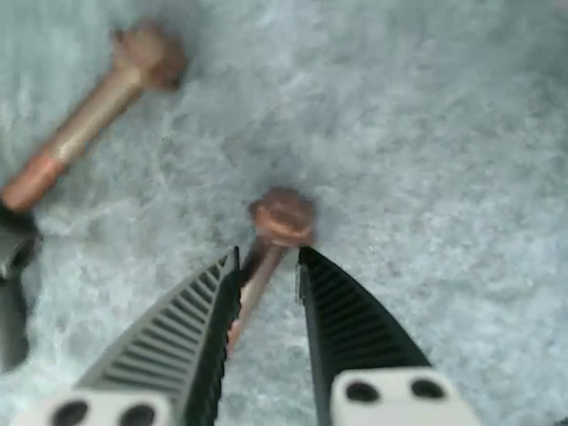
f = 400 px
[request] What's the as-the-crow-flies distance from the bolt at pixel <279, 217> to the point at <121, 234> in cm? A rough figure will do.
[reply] 6cm.
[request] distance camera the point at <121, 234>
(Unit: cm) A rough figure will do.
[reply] 13cm.
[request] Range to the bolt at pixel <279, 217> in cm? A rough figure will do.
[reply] 11cm.
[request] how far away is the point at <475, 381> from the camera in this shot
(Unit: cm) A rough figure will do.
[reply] 14cm.
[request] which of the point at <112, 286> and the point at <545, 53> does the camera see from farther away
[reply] The point at <112, 286>.
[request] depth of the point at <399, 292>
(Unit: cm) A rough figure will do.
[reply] 13cm.
